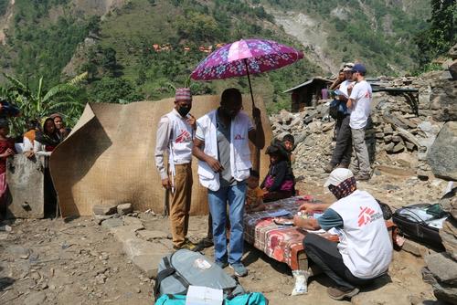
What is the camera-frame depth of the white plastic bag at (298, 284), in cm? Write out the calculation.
Edge pixels: (300, 270), (298, 295)
Real size across the line of sight ≈ 22.9 cm
Size in the image = √((300 − 298)² + (295 − 270)²) = 25 px
Focal length ≈ 390 px
Depth = focal length × real size / size in the image = 390 × 22.9 / 25 = 357.2 cm
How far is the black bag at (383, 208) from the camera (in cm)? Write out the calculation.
Edge pixels: (377, 199), (386, 220)
Real size across the line of sight ≈ 26.6 cm
Size in the image = √((386 − 377)² + (220 − 199)²) = 23 px
Depth = focal length × real size / size in the image = 390 × 26.6 / 23 = 451.0 cm
